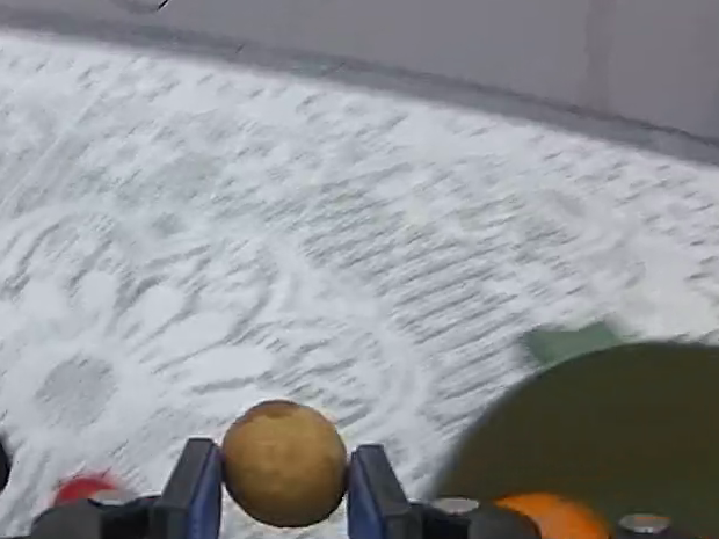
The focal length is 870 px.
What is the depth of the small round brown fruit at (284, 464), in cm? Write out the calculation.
Actual size ≈ 2.2 cm
Edges: (284, 400), (284, 529)
Size in pixels = 529 - 400 = 129 px
Depth = focal length * actual size / size in pixels = 870 * 2.2 / 129 = 14.8 cm
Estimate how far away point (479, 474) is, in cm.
20.2
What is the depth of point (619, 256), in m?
0.42
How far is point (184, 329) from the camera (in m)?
0.34
